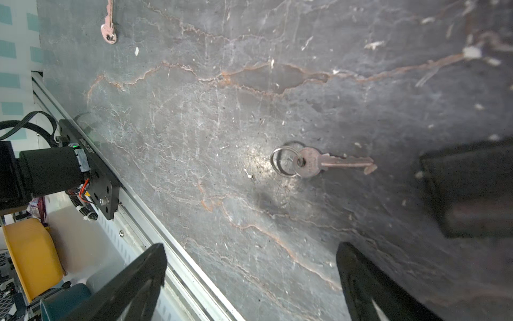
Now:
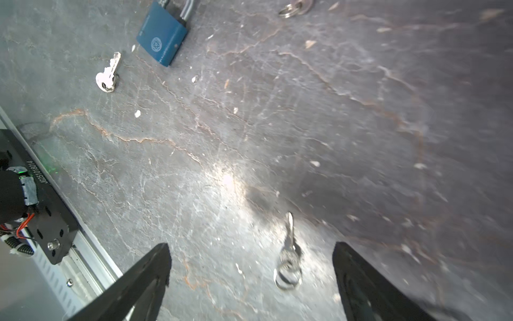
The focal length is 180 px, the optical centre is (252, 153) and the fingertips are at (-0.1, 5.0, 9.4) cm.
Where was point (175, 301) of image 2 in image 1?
[197, 228]
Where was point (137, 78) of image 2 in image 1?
[130, 16]
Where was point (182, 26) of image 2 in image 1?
out of view
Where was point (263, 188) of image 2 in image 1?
[254, 65]
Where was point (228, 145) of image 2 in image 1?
[213, 35]
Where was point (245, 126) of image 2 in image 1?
[225, 2]
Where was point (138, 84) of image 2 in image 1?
[131, 21]
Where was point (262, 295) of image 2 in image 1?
[277, 197]
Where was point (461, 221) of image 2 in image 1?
out of view
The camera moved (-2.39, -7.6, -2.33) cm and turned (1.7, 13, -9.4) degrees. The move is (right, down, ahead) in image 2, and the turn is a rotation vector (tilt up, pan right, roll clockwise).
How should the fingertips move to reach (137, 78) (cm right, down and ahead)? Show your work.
In image 1: (130, 16)
Lens distortion: small
Without the rotation = (130, 16) rotated by (-1.7, -13, 9.4) degrees = (94, -25)
Disparity in y = -25 - 78 = -103 px
Pixels from centre = -25 - 153 = -178 px
Depth = (focal length × move down - pixels from centre × move ahead) / disparity = (180 × (-7.6) - (-178) × (-2.33)) / (-103) = (-1368 - 414.74) / (-103) = -1782.74 / (-103) = 17.3 cm
Right of the camera ≈ -11.1 cm
Down from the camera ≈ -6.8 cm
Offset = (right, down, depth) - fingertips = (-11.1, -6.8, 17.3) - (-0.1, 5.0, 9.4) = (-11.0, -11.8, 7.9) cm
Between the fingers? no
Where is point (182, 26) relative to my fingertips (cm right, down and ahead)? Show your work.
In image 1: out of view, so can't triangulate
Depth ≈ 14.5 cm
Right of the camera ≈ -5.6 cm
Down from the camera ≈ -9.7 cm
Offset = (right, down, depth) - fingertips = (-5.6, -9.7, 14.5) - (-0.1, 5.0, 9.4) = (-5.5, -14.7, 5.1) cm
Between the fingers? no
